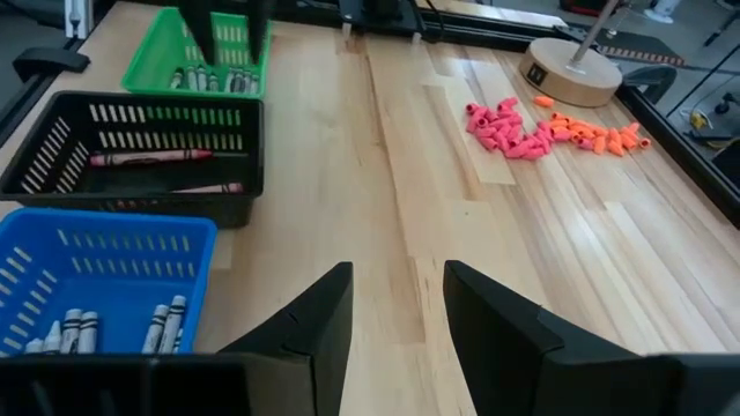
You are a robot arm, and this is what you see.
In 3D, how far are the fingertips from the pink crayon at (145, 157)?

I'd put it at 29.1 cm.

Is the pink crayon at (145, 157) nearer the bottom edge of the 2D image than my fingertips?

No.

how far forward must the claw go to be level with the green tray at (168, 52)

I'd say 32.5 cm.

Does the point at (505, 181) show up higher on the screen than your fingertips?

Yes.

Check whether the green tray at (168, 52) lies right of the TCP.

No

